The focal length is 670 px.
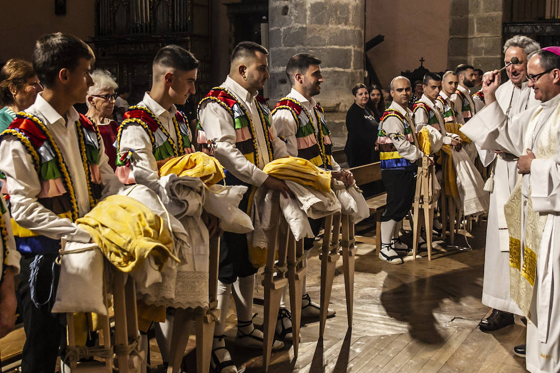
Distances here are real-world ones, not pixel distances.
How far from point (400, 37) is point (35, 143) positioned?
35.0ft

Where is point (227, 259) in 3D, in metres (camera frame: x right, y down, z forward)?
(-0.27, 0.38, 3.48)

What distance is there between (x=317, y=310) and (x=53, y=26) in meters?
11.2

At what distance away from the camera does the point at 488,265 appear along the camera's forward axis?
13.5ft

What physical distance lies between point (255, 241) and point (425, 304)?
5.68 ft

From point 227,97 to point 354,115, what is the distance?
3423 mm

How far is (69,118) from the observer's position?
2415 millimetres

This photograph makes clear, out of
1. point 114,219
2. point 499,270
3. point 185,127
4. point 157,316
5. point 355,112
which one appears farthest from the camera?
point 355,112

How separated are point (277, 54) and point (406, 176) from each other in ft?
6.67

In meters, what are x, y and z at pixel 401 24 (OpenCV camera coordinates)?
(2.18, -2.92, 12.12)

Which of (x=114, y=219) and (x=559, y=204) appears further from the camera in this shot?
(x=559, y=204)

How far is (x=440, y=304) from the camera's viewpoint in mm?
4616

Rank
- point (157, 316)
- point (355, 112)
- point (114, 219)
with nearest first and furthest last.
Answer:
point (114, 219)
point (157, 316)
point (355, 112)

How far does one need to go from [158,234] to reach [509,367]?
7.32 feet

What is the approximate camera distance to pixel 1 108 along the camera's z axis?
360 centimetres

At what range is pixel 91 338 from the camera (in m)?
2.29

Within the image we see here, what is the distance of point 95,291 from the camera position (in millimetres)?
2089

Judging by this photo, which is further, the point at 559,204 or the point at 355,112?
the point at 355,112

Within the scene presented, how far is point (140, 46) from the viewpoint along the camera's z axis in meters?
12.4

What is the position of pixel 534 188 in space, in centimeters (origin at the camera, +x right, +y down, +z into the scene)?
(116, 1, 311)

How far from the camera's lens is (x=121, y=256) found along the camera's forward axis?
2.11 metres

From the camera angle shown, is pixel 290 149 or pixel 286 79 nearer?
pixel 290 149

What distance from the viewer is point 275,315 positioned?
11.3ft
